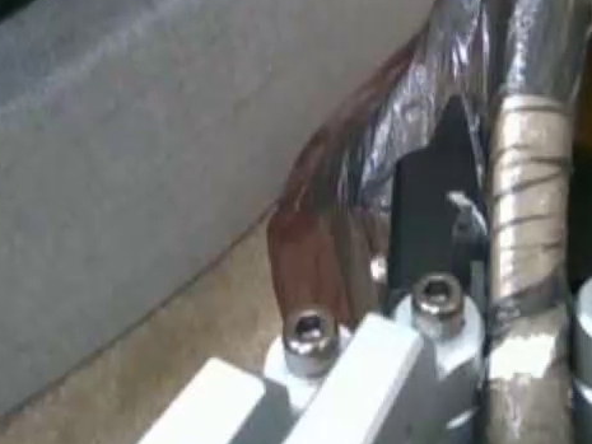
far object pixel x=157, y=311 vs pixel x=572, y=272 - pixel x=157, y=311
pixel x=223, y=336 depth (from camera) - 40.7 centimeters
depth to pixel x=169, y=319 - 41.8 centimeters
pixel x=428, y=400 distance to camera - 8.7 centimeters
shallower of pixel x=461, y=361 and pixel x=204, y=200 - pixel x=461, y=361
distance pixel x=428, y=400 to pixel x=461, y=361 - 0.6 centimeters
